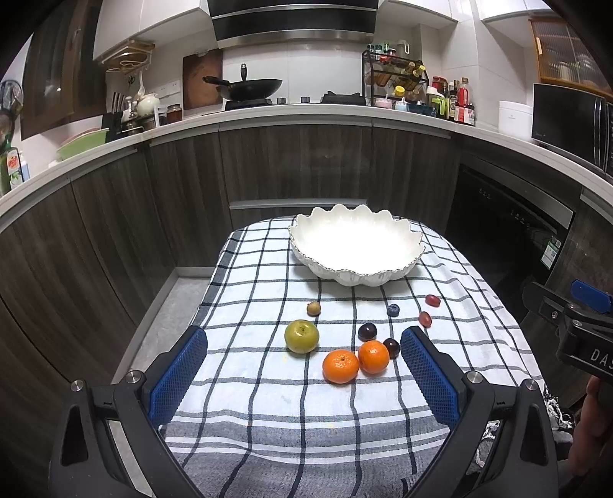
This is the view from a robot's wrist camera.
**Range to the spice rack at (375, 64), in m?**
About 0.856 metres

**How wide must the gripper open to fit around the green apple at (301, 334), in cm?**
About 4.6 centimetres

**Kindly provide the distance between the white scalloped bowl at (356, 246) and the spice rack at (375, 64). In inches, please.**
About 41.5 inches

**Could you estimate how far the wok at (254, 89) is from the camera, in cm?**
About 82.9 centimetres

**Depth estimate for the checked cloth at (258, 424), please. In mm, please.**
About 225 millimetres

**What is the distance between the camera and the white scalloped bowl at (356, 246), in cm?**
About 54.6 centimetres

